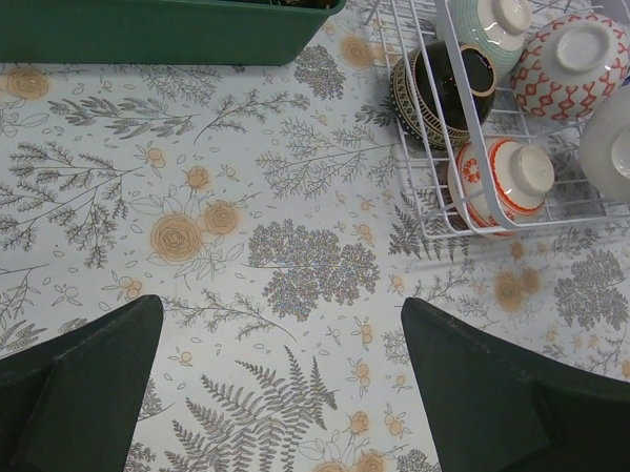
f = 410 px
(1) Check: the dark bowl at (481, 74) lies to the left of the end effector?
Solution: No
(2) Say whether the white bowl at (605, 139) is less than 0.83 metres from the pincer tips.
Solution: Yes
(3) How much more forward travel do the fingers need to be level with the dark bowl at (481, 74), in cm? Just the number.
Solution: 30.2
